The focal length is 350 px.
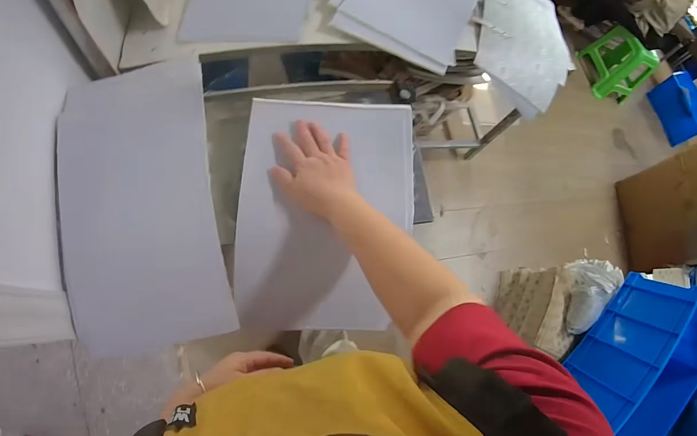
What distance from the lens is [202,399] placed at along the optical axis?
287mm

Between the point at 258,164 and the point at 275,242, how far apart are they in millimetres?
126

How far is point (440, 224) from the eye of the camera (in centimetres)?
138.8

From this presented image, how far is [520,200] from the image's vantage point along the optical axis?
5.467 ft

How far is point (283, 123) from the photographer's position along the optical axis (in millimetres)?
545

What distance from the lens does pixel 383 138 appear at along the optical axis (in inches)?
22.14

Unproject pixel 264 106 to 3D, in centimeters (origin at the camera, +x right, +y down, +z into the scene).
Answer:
(-13.4, -18.3, 54.3)

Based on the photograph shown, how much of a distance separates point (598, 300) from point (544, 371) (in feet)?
3.80

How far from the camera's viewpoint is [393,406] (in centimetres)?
22.6

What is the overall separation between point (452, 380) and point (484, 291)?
122.9 centimetres

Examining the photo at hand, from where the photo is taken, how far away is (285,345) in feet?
3.70

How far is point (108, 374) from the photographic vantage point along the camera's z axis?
39.45 inches

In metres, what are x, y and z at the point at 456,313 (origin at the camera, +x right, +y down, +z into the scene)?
(0.106, 0.091, 0.322)

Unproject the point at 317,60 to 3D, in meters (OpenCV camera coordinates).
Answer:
(-0.101, -0.563, 1.167)

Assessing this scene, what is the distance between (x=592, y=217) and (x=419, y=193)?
6.704 ft

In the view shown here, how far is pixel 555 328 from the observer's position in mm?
1075
